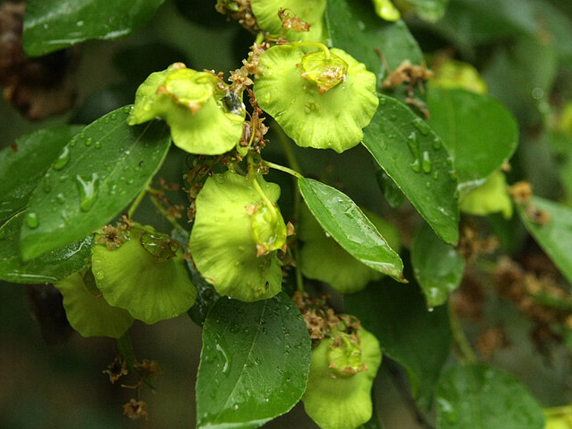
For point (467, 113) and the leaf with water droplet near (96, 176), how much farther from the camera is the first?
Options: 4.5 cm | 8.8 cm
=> 4.5 cm
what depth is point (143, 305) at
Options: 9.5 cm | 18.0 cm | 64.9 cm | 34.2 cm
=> 18.0 cm
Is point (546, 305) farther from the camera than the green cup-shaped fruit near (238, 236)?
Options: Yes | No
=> Yes
